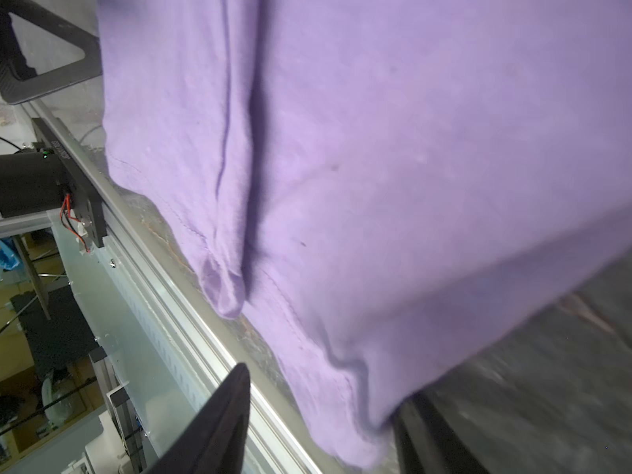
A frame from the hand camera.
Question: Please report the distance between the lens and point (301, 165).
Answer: 77 mm

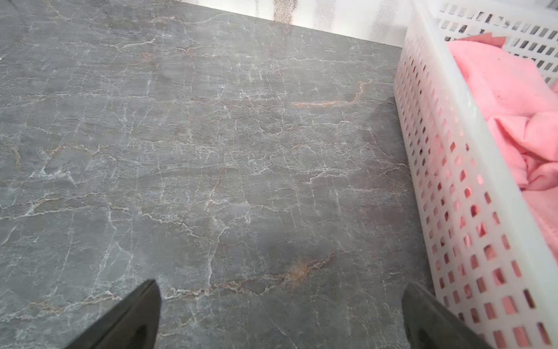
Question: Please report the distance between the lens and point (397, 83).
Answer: 284 mm

